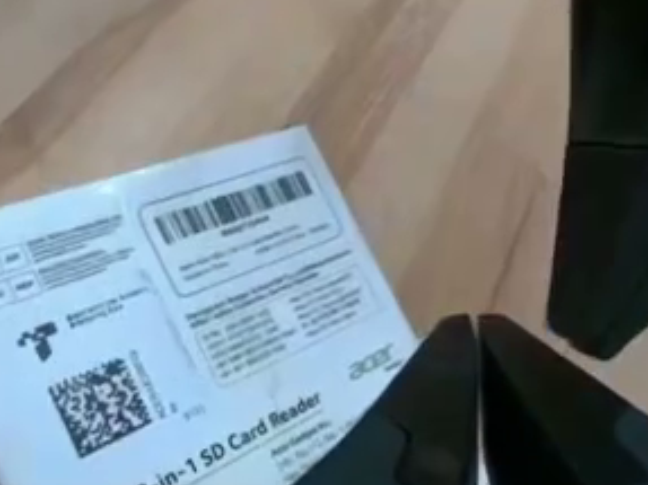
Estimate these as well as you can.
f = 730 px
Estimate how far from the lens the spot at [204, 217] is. 169 mm.
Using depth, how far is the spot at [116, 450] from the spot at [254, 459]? 27 mm.
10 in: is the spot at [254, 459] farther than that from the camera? No.
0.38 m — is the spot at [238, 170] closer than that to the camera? Yes.
